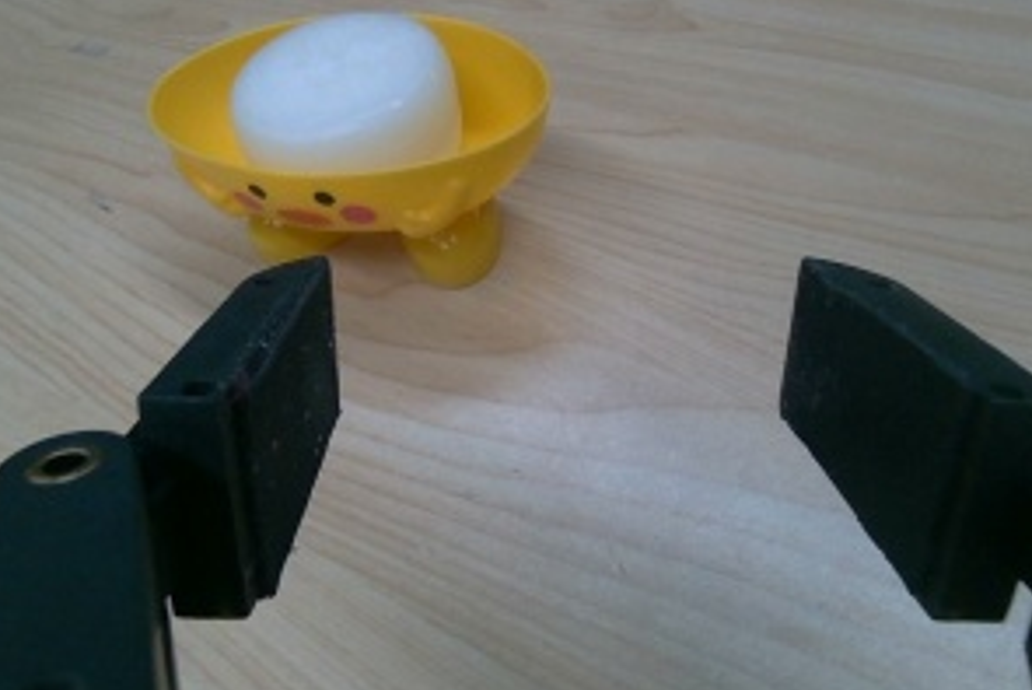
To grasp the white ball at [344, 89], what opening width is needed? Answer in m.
0.062
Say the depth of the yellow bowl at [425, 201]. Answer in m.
0.204
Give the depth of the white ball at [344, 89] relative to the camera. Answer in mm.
206
